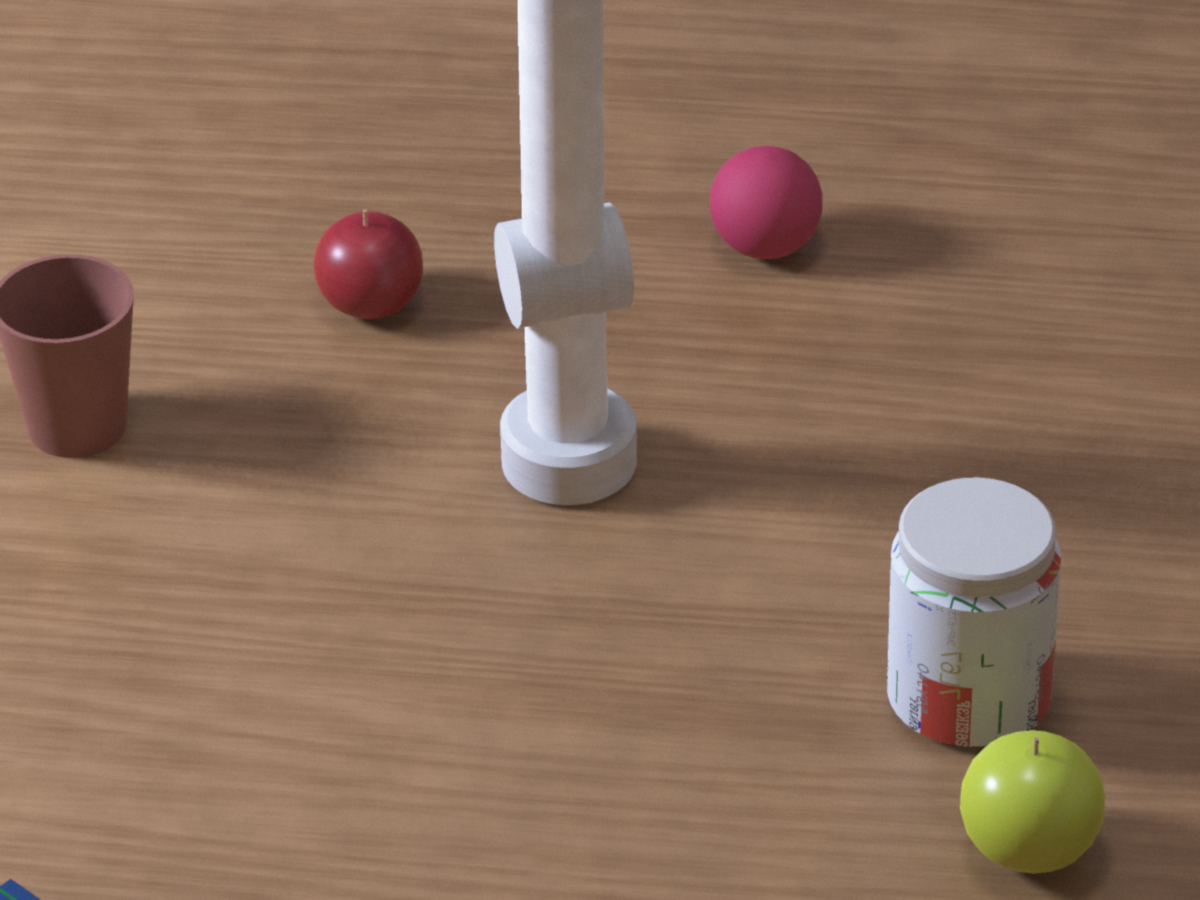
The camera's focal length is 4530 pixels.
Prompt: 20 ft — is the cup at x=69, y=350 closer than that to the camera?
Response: Yes.

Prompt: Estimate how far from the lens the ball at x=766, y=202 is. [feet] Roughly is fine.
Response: Roughly 9 ft.

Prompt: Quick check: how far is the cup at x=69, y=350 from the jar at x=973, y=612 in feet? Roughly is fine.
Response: Roughly 2 ft.

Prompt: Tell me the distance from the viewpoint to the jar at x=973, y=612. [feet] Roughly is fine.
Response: Roughly 8 ft.

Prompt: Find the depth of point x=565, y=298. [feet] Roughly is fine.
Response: Roughly 8 ft.

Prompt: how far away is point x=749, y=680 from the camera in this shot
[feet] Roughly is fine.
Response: Roughly 8 ft.

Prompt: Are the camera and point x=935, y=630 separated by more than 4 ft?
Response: Yes.

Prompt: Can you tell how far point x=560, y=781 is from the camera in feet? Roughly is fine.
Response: Roughly 8 ft.

